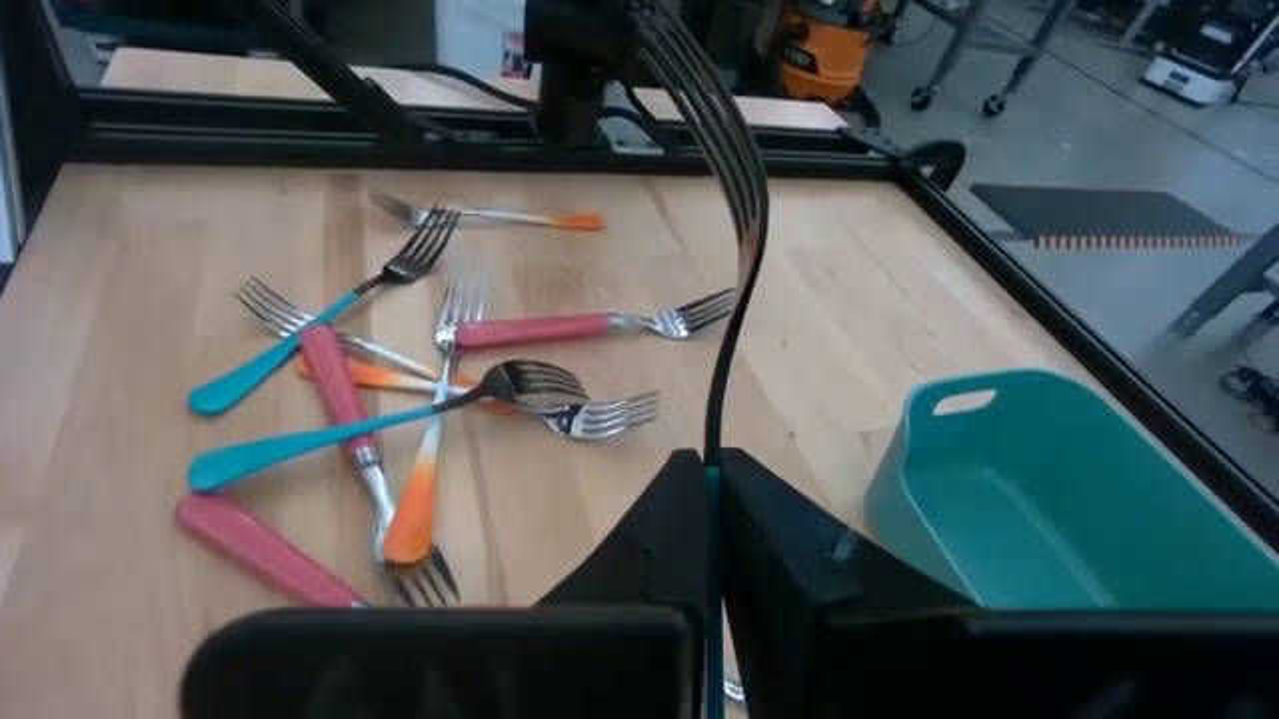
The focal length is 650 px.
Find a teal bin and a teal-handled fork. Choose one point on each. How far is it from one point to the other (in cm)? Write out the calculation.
Teal bin: pixel (1032, 502), depth: about 38.4 cm
Teal-handled fork: pixel (526, 382), depth: about 35.3 cm
Offset across the image: about 30.4 cm
Depth offset = 38.4 - 35.3 = 3.1 cm
Total distance = sqrt(offset across the image^2 + depth offset^2) = sqrt(30.4^2 + 3.1^2) = 30.6 cm
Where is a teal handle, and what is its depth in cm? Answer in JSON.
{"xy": [220, 392], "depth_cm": 32.3}
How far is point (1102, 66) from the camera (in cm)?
448.9
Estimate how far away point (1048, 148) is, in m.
3.240
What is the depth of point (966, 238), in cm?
61.0
